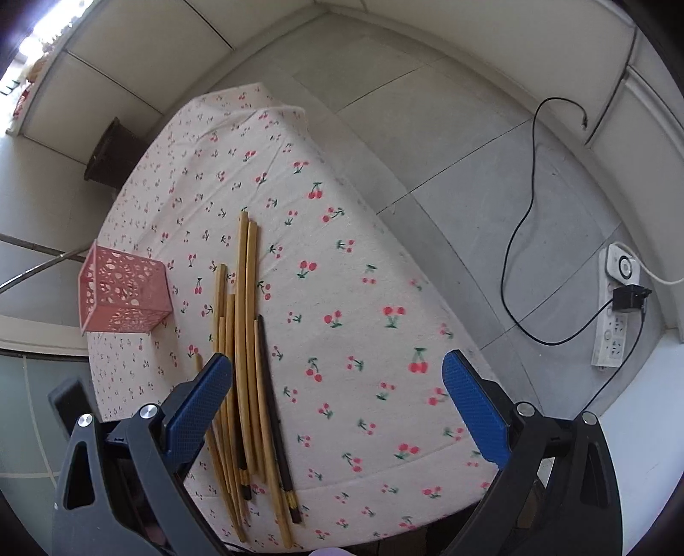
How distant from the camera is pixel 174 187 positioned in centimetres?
28.2

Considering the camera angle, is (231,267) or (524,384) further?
(524,384)

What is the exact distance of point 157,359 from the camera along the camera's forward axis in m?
0.260

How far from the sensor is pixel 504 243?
0.381m

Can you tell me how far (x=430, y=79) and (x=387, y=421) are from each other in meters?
0.699

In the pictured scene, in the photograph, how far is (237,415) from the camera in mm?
207

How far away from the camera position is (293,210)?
0.712 ft

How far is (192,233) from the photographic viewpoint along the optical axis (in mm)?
264

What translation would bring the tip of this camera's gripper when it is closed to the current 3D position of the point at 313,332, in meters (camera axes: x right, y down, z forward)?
(-0.019, 0.000, 0.064)

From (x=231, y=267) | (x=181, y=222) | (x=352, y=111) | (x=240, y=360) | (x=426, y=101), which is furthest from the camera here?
(x=352, y=111)

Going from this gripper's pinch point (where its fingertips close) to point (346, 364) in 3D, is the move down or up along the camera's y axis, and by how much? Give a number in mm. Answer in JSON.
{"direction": "down", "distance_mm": 21}

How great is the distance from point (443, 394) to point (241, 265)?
0.613 feet

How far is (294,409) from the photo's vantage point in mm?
188

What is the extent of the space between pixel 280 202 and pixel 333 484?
0.245 m

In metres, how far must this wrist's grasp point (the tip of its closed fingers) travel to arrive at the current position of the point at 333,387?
0.064

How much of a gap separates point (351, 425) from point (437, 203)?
39.7 centimetres

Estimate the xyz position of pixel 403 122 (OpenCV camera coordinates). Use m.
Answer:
(0.143, -0.345, 0.482)

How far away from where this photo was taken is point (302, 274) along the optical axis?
20.3 centimetres

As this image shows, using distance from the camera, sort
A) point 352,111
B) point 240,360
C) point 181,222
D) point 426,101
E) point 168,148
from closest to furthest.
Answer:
1. point 240,360
2. point 181,222
3. point 168,148
4. point 426,101
5. point 352,111

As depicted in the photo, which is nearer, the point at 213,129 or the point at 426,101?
the point at 213,129

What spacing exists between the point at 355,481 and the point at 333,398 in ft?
0.239

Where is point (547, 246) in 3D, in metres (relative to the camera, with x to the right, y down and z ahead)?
(0.365, -0.062, 0.348)

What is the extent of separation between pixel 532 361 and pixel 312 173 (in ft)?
1.404

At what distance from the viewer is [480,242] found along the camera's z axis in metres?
0.397

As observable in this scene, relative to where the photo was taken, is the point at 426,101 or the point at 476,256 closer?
the point at 476,256

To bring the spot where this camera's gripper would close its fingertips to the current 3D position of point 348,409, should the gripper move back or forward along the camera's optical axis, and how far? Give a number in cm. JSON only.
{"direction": "forward", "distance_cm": 4.4}

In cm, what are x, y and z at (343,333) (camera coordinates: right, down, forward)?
(0.4, 3.6, 18.4)
